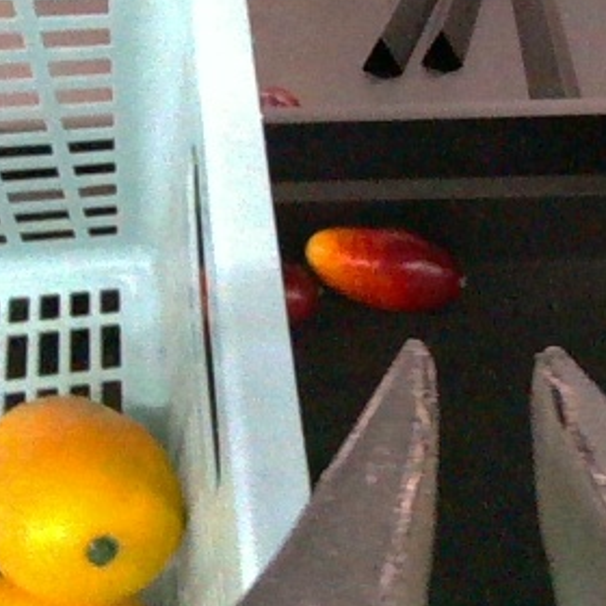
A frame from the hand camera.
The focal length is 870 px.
> What's the red mango at (388, 265)'s width? [millimeters]
~64 mm
> I'm curious how long the red mango at (388, 265) is. [millimeters]
~121 mm
